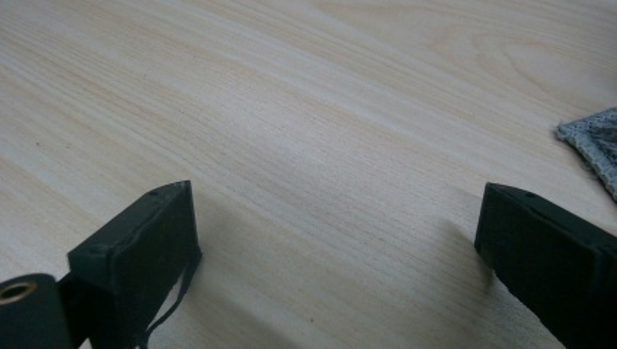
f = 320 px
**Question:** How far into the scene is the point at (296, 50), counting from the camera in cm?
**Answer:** ~14.0 centimeters

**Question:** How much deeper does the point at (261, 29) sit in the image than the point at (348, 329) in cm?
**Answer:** ~5.8 centimeters

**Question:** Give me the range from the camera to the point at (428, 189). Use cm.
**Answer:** ~10.8 centimeters

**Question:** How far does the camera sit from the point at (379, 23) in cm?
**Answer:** ~14.9 centimeters

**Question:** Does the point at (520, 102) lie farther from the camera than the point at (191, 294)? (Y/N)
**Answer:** Y

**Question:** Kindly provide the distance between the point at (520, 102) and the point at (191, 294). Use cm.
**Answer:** ~14.1 centimeters

